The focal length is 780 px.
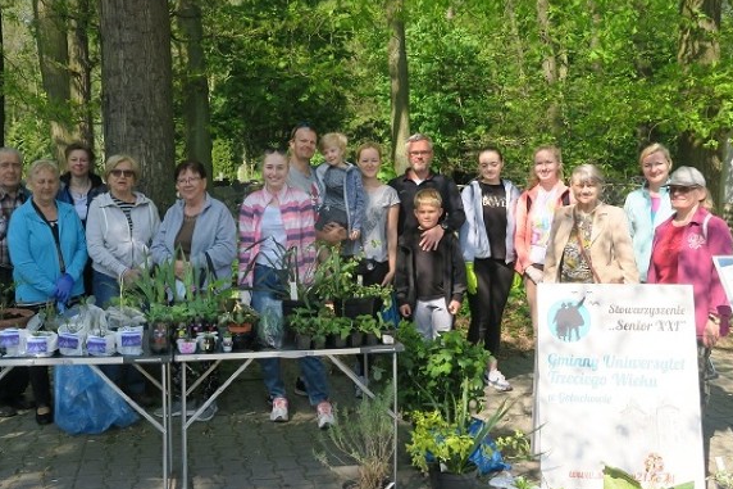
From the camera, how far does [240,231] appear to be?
501 centimetres

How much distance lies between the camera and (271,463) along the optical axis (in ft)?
15.0

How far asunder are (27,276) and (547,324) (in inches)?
124

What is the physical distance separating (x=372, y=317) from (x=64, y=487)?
1929mm

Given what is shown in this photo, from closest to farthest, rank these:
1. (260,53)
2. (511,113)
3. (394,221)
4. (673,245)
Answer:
(673,245)
(394,221)
(260,53)
(511,113)

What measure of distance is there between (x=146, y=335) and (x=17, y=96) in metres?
5.48

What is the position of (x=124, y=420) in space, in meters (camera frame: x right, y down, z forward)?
(-1.61, 1.17, 5.08)

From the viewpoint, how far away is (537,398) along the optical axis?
4.19 m

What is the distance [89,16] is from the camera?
8231 millimetres

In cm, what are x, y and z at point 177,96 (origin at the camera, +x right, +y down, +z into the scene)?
(-259, -202, 1046)

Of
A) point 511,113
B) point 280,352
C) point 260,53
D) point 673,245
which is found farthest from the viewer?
point 511,113

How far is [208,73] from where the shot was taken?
9.35m

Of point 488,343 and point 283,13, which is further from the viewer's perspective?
point 283,13

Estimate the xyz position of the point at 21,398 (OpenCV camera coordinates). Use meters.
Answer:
(-2.50, 1.12, 5.47)

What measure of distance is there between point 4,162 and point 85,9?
380 centimetres

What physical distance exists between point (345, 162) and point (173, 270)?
5.85ft

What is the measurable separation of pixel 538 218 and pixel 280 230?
1.89 m

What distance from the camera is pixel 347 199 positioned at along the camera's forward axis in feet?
17.8

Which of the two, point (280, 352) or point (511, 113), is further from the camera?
point (511, 113)

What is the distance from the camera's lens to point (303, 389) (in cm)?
600

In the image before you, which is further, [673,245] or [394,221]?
[394,221]

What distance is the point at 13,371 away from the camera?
5390mm

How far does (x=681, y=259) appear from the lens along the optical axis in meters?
4.56
